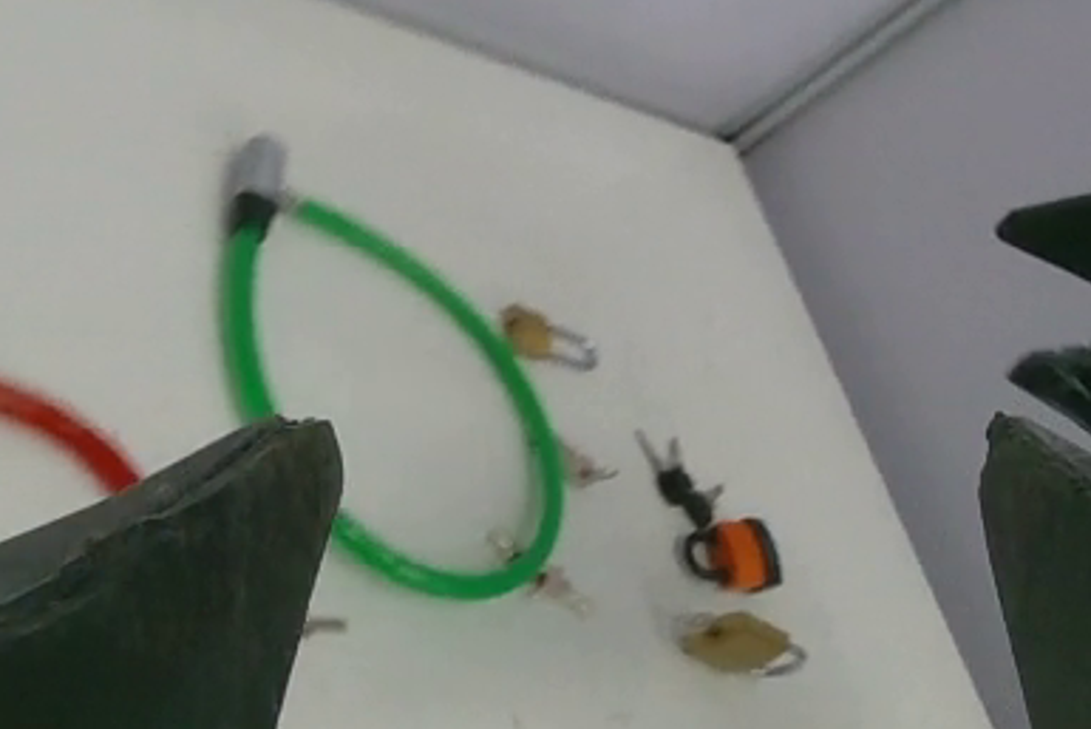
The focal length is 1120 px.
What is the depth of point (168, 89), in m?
0.565
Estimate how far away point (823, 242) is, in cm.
103.0
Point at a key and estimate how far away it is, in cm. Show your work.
Location: (735, 645)
Endpoints: (682, 635), (802, 652)
Apparent span = √((802 − 682)² + (652 − 635)²) = 121 px
Actual span ≈ 7.1 cm
Depth = focal length × actual span / apparent span = 1120 × 7.1 / 121 = 65.7 cm
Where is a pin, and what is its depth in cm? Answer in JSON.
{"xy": [545, 341], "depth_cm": 66.8}
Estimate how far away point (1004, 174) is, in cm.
93.2
